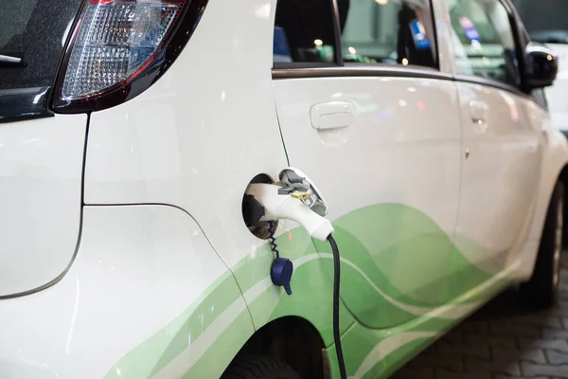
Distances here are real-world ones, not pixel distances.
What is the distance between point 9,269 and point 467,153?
1666 millimetres

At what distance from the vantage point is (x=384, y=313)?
1984 mm

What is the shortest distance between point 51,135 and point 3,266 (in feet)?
0.81

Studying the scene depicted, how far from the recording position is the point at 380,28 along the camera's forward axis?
2.32 metres

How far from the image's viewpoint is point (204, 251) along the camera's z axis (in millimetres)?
1270

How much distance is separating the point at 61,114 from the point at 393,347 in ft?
4.29

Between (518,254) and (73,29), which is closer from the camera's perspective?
(73,29)

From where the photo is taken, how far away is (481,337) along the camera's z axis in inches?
121

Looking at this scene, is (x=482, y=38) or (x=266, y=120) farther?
(x=482, y=38)

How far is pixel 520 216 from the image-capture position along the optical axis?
9.48 ft

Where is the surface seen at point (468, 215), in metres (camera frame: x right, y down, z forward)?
(0.68, 0.10, 2.40)

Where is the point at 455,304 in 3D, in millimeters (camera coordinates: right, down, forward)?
(648, 434, 2463)

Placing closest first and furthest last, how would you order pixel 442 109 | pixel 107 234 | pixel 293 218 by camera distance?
pixel 107 234 < pixel 293 218 < pixel 442 109

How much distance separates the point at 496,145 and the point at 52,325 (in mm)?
1947

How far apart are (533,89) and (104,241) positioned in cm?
247

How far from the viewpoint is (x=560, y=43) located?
589 cm

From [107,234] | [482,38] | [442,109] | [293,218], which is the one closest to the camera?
[107,234]

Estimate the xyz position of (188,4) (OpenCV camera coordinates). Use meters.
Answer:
(-0.18, -0.35, 1.24)

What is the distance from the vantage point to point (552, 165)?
308 cm

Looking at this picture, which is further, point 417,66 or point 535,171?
point 535,171

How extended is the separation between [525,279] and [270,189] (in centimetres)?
213

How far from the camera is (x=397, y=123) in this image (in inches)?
75.7

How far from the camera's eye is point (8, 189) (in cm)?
114
